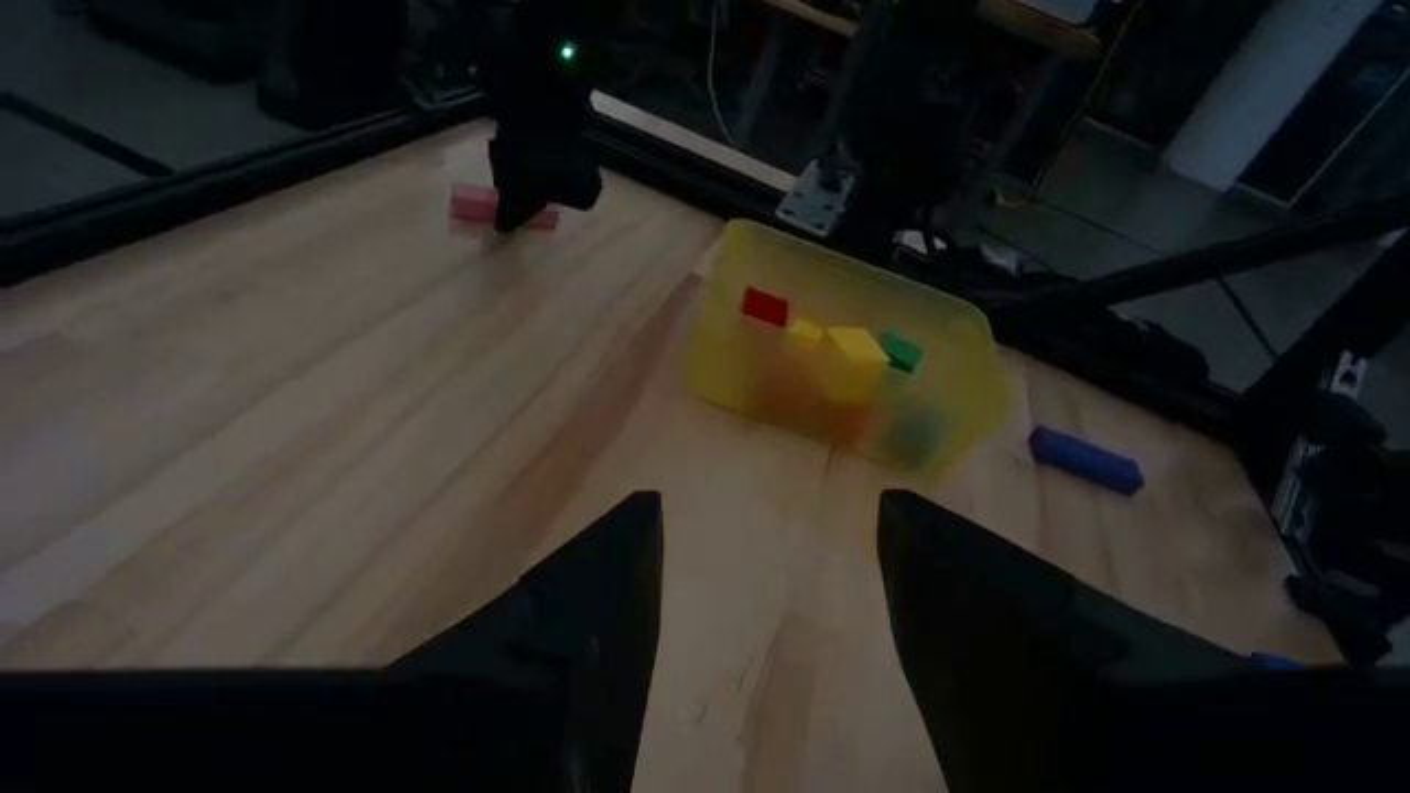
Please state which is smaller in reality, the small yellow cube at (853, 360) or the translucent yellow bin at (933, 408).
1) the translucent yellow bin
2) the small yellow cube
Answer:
2
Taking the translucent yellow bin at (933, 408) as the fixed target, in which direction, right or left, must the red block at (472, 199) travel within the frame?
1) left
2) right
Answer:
2
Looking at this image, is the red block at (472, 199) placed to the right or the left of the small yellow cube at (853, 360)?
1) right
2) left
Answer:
2
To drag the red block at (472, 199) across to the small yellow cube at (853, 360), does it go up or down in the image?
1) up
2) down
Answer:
2
